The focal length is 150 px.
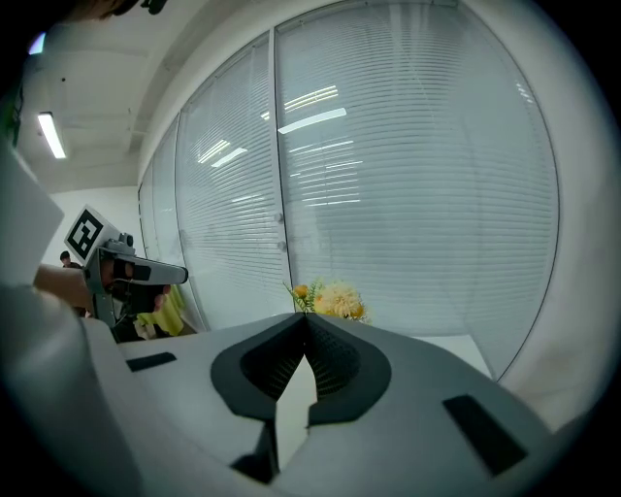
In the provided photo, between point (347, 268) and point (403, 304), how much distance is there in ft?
0.735

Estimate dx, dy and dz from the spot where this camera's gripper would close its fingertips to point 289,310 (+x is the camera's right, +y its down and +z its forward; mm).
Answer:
(-77, 242, 503)

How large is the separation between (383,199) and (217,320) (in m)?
1.350

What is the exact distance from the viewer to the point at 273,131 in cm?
48.7

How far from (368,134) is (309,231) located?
0.372 meters

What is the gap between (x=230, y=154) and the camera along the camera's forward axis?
1.991ft

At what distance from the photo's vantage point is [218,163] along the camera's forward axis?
2.141 feet

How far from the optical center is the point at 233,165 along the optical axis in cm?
60.8

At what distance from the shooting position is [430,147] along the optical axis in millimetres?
303

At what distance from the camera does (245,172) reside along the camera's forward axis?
0.581m

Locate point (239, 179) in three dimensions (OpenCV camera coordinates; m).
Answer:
(-0.318, -0.293, 0.604)

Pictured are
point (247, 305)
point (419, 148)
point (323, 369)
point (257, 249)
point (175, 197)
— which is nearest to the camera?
point (323, 369)

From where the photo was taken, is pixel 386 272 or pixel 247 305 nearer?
pixel 386 272

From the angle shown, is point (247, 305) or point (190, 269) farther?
point (190, 269)

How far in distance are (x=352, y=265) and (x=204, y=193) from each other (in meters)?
0.897

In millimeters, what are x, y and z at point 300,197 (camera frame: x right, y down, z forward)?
(-30, -161, 504)

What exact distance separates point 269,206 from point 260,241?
154 millimetres

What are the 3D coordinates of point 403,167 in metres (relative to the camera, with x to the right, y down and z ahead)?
(0.270, -0.217, 0.352)

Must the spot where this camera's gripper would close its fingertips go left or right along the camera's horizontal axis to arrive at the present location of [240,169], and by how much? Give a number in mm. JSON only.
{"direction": "left", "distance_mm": 305}

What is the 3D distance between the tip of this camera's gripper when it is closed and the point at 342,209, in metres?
0.398

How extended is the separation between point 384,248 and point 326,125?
447mm

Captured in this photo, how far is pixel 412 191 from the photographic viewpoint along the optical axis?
1.160 ft

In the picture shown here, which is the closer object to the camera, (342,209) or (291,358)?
(291,358)

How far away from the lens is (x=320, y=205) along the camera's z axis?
47.9 centimetres

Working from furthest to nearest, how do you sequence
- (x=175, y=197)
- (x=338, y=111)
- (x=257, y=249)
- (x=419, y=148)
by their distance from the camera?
(x=175, y=197) → (x=257, y=249) → (x=338, y=111) → (x=419, y=148)

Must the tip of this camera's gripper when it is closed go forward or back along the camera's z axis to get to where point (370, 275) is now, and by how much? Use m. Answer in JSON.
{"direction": "forward", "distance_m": 0.344}

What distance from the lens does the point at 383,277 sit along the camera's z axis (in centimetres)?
43.2
